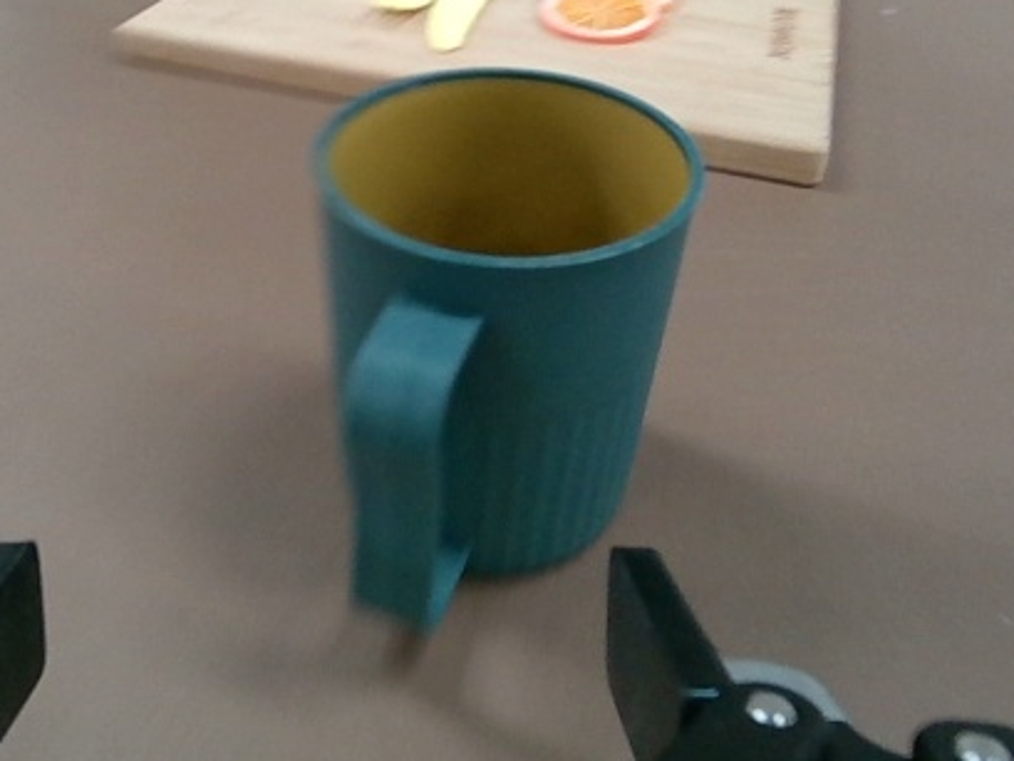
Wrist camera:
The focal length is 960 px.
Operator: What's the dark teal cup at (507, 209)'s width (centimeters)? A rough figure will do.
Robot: around 7cm
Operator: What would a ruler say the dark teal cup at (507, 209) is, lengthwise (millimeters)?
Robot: around 119mm
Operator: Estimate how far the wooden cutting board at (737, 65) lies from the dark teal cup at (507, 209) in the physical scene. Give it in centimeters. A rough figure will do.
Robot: around 24cm
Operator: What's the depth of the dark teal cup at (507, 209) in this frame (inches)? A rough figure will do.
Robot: around 10in
